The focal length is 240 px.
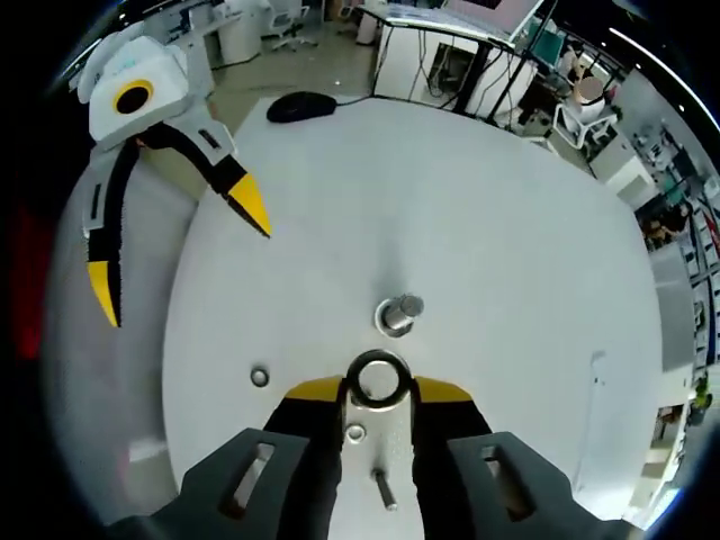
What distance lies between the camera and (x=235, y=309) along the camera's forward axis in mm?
203

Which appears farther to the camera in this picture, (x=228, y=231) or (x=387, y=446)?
(x=228, y=231)

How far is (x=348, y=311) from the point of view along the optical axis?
0.216m

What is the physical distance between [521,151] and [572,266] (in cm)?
23.8

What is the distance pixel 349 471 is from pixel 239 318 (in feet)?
0.586

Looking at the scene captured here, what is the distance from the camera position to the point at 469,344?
0.711ft

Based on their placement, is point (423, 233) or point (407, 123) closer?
point (423, 233)

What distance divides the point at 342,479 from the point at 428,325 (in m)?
0.174

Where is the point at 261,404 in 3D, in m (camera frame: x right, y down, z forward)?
(-0.097, 0.117, 0.177)

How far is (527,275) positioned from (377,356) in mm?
234

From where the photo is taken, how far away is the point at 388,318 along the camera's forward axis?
7.48 inches

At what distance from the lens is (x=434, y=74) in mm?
1608

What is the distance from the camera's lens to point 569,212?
0.311 meters

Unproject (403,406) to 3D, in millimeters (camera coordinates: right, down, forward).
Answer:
(31, 119, 191)

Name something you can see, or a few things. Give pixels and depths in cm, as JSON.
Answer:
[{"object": "large washer", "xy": [377, 378], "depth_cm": 19.8}]

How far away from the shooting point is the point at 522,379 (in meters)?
0.208

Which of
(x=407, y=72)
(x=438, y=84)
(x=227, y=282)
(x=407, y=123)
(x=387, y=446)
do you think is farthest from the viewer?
(x=438, y=84)

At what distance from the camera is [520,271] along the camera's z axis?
253mm
